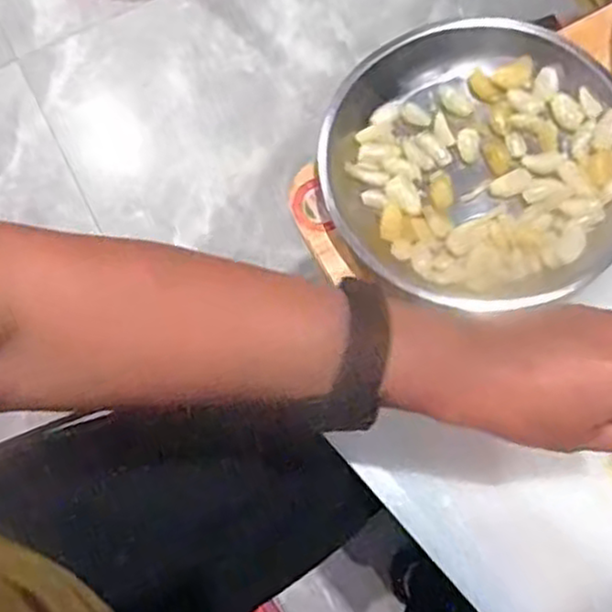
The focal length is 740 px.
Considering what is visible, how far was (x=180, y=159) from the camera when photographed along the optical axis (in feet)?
3.73

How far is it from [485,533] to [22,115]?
1005 mm

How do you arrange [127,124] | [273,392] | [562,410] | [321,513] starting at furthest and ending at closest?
[127,124]
[321,513]
[562,410]
[273,392]

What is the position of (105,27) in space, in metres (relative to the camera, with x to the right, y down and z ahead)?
(-0.327, -0.455, 1.201)

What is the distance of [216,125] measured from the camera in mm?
1150

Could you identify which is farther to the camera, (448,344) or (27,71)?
(27,71)

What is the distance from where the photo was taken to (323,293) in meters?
0.33

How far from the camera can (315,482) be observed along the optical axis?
491mm

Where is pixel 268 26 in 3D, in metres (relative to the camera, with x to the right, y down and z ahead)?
(-0.061, -0.452, 1.185)

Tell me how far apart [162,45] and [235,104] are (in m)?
0.16

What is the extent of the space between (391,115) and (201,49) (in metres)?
0.73

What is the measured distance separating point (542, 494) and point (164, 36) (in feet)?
3.22

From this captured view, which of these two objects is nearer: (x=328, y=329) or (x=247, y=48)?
(x=328, y=329)

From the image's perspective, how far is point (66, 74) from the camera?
1.19 m

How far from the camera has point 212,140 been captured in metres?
1.14

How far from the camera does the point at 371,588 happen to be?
38.08 inches

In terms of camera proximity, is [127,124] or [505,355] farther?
[127,124]

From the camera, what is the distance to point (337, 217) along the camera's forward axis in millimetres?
533

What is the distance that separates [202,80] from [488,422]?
95.3cm

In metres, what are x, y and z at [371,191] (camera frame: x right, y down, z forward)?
(0.048, -0.083, 0.531)

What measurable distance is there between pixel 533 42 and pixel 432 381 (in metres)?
0.33

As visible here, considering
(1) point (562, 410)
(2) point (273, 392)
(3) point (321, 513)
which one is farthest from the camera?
(3) point (321, 513)

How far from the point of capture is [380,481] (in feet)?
1.60
